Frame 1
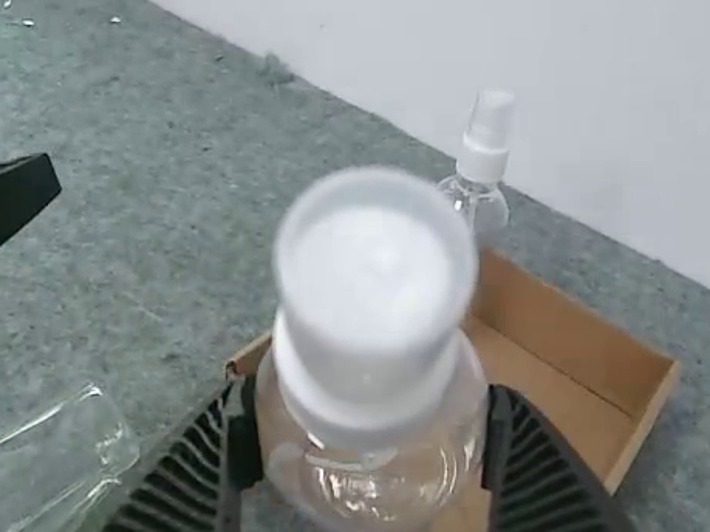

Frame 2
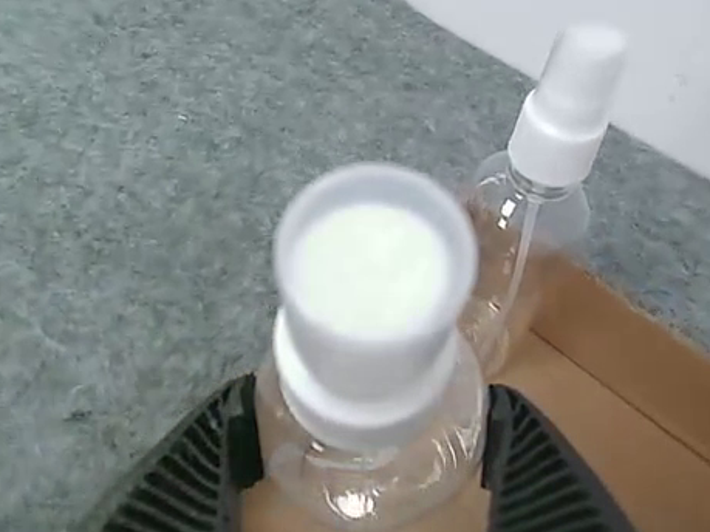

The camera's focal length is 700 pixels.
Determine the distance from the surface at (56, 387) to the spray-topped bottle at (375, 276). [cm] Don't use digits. twenty-one centimetres
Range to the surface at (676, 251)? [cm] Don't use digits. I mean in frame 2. thirty-two centimetres
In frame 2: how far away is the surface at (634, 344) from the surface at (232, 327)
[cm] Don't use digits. fifteen centimetres
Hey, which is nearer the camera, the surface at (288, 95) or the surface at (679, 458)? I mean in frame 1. the surface at (679, 458)
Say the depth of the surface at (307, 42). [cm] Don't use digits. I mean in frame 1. fifty-eight centimetres
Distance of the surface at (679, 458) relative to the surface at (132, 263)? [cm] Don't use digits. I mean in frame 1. thirty-two centimetres
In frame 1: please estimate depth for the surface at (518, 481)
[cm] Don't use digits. ten centimetres
